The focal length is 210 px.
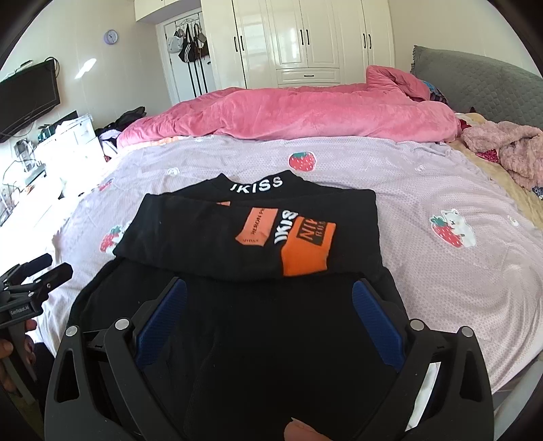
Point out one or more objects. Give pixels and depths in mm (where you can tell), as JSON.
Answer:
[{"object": "wall clock", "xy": [111, 36]}, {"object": "bed", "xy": [441, 183], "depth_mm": 321}]

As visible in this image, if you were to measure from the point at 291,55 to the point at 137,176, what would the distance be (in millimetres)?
2511

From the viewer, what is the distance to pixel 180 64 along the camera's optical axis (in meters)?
2.416

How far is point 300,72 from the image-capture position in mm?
2097

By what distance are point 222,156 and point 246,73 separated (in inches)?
94.30

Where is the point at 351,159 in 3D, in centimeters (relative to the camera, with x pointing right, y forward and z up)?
(17.6, 40.7, 13.5)

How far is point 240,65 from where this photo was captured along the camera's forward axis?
80.88 inches

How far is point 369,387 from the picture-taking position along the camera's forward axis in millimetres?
117

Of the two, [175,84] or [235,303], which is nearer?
[235,303]

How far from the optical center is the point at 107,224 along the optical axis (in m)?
0.358

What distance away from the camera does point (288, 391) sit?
0.423 feet

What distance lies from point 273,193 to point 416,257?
244 millimetres

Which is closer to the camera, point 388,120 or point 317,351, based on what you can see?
point 317,351

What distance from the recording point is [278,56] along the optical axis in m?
1.968

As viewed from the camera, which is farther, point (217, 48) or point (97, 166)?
point (217, 48)

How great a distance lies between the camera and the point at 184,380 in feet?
0.455

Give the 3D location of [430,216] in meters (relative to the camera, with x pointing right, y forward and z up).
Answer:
(0.264, 0.268, 0.011)

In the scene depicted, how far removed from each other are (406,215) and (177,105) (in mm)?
1585
